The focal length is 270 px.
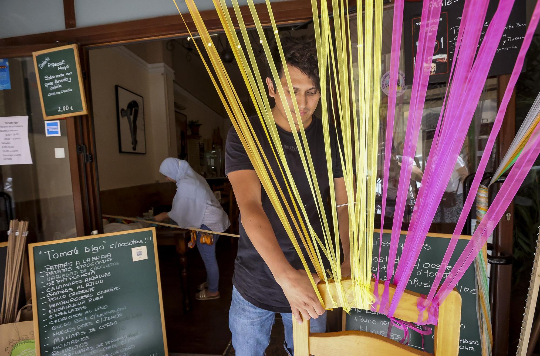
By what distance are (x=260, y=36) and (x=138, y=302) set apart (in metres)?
1.77

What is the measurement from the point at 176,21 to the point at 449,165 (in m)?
1.69

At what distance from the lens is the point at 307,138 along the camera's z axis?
1.00 metres

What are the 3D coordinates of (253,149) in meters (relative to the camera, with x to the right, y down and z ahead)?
(-0.03, -0.05, 0.44)

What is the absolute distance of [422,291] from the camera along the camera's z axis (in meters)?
1.27

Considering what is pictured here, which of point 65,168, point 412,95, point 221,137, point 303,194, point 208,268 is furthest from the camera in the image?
point 221,137

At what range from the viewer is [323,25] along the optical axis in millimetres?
369

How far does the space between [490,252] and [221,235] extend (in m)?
3.41

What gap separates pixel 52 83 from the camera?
169 centimetres

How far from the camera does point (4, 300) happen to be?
1.60 m

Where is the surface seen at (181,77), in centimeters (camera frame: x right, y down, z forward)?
(-172, -195, 518)

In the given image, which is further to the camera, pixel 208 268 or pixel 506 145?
pixel 208 268

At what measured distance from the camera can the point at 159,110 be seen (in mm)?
4387

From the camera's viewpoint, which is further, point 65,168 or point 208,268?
point 208,268

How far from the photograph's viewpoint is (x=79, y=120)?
5.76 feet

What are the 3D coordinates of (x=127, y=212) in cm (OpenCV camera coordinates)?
(-182, 44, 342)

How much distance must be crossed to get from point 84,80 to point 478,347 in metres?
2.63

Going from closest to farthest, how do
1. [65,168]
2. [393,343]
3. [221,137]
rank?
[393,343], [65,168], [221,137]

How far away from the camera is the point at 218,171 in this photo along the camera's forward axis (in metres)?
6.98

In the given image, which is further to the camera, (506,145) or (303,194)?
(506,145)

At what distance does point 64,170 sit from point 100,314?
0.98 m

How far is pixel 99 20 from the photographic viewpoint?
1684 mm

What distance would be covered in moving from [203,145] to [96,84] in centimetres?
349
